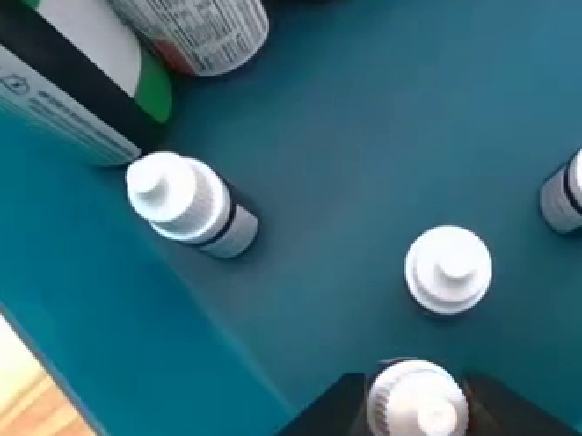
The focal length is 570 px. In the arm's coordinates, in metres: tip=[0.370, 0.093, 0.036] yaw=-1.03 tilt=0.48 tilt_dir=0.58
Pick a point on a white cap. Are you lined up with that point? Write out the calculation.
White cap: pixel (415, 399)
Going straight down, the gripper lands at: (418, 399)
Gap right in the picture ~ -0.002 m
Gap up in the picture ~ 0.001 m
Picture right, in the arm's axes = (cos(yaw), sin(yaw)) = (cos(-1.03), sin(-1.03)) = (0.515, -0.857)
Picture up, in the arm's axes = (-sin(yaw), cos(yaw)) = (0.857, 0.515)
Move = gap right * picture right + gap up * picture up = -0.002 * (0.515, -0.857) + 0.001 * (0.857, 0.515) = (0.000, 0.002) m
New position = tip + move = (0.370, 0.093) + (0.000, 0.002) = (0.370, 0.095) m
Length of the move = sqrt(0.000**2 + 0.002**2) = 0.002 m
Lined up (within 0.02 m)? 0.002 < 0.02, so yes
